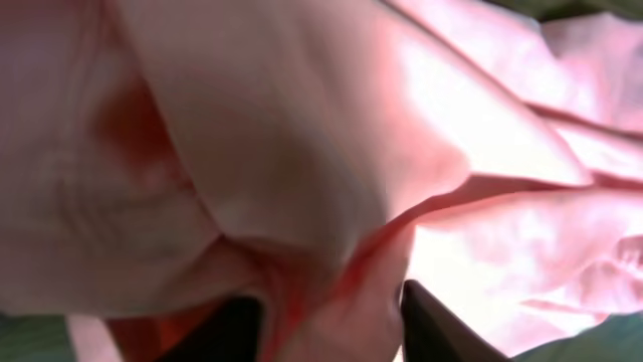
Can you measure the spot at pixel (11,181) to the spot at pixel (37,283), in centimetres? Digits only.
2.4
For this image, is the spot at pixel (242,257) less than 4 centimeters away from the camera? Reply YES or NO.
NO
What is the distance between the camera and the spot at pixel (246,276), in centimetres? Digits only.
8.8
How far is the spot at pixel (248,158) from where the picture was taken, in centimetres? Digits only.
8.1
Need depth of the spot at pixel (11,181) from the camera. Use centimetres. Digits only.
7.1
